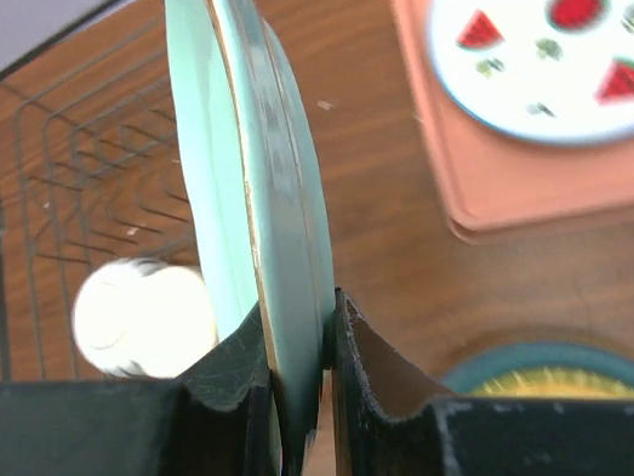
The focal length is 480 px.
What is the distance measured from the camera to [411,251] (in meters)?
0.39

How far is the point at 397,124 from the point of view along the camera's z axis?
41.3cm

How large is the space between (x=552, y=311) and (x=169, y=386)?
362mm

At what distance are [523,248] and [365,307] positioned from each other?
13.1cm

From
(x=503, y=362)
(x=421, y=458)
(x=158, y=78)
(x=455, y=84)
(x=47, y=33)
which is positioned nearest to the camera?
(x=421, y=458)

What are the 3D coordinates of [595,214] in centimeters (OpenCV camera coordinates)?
(19.2, -1.6, 32.8)

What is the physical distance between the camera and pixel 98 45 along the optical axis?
56.9 centimetres

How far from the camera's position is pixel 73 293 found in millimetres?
520

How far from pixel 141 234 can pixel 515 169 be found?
365 mm

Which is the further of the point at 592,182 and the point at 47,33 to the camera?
the point at 47,33

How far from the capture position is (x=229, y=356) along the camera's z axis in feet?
0.30

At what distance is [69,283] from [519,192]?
18.38 inches

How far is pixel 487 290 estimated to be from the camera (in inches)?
14.34

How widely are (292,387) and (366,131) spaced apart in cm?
34.9

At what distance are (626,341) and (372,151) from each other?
0.24m

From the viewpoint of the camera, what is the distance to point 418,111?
0.41m

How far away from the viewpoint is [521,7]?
0.36 m

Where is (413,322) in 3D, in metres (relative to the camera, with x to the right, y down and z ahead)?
(0.077, 0.067, 0.381)

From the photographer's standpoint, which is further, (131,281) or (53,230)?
(53,230)

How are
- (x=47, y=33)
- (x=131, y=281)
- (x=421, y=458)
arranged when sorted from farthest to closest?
(x=47, y=33), (x=131, y=281), (x=421, y=458)

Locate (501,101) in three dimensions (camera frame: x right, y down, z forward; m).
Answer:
(0.136, -0.101, 0.354)

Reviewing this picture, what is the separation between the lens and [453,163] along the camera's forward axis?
367 millimetres
